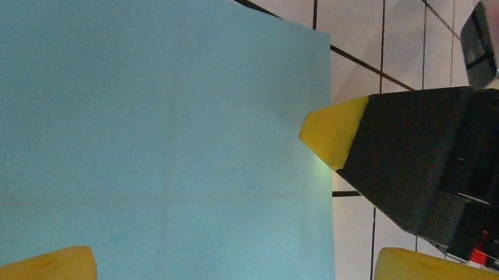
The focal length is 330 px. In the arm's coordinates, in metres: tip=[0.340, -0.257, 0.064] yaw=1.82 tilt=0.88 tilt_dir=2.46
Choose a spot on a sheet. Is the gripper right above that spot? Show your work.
Sheet: pixel (149, 150)
Where the gripper would land: (141, 229)
Error right in the picture ≈ 0.003 m
Error up in the picture ≈ 0.032 m
Picture right, in the arm's axes = (cos(yaw), sin(yaw)) = (cos(1.82), sin(1.82)) = (-0.247, 0.969)
Picture up, in the arm's axes = (-sin(yaw), cos(yaw)) = (-0.969, -0.247)
Move = error right * picture right + error up * picture up = 0.003 * (-0.247, 0.969) + 0.032 * (-0.969, -0.247) = (-0.032, -0.005) m
Target = tip + move = (0.340, -0.257) + (-0.032, -0.005) = (0.308, -0.262) m
Length of the move = sqrt((-0.032)^2 + (-0.005)^2) = 0.032 m
Lined up (within 0.02 m)? 0.032 >= 0.02, so no
